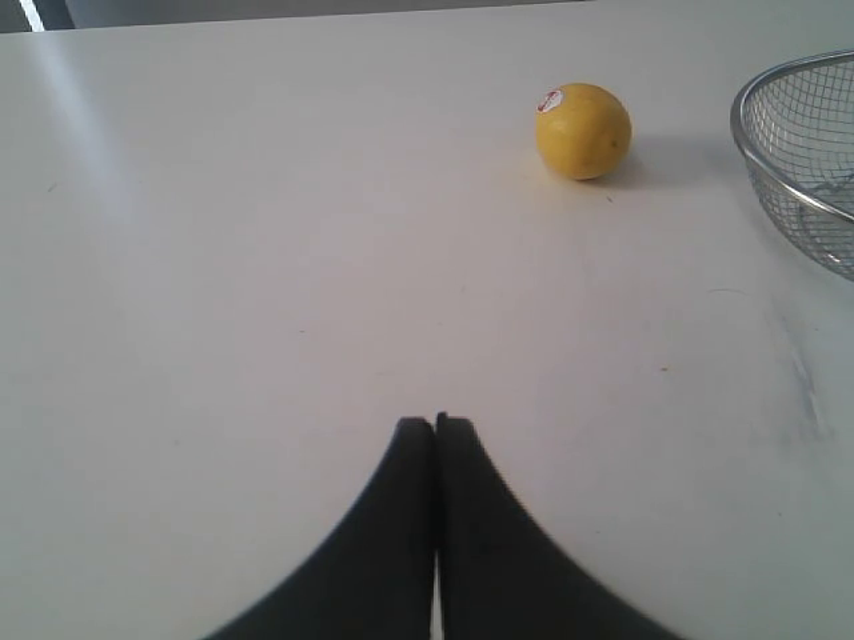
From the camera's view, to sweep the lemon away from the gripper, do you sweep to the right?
Yes
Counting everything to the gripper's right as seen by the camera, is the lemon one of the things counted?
Yes
